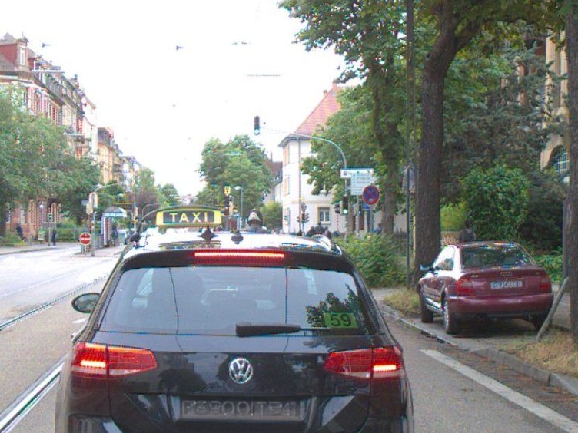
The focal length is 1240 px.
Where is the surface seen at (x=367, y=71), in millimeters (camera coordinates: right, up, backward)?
(2215, 3952, -35500)

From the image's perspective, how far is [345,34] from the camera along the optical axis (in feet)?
115

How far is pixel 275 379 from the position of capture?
206 inches

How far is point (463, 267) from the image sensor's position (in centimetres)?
2005

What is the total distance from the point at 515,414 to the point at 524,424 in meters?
0.59

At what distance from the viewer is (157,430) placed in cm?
549

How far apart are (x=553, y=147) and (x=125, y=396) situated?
41701mm

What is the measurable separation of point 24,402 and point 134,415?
5.88m

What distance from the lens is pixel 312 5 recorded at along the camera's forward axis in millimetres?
34239

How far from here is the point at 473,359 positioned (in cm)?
1597

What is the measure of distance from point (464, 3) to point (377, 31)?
10.8 metres

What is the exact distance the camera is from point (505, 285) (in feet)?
64.1

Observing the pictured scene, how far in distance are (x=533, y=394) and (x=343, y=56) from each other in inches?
1109

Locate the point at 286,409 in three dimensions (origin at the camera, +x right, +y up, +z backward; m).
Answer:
(-0.01, -0.82, -5.53)

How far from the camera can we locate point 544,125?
44.4 m

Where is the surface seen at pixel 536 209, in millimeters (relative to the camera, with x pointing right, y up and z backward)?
(8584, 252, -43561)

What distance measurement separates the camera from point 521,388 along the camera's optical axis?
13.1 metres
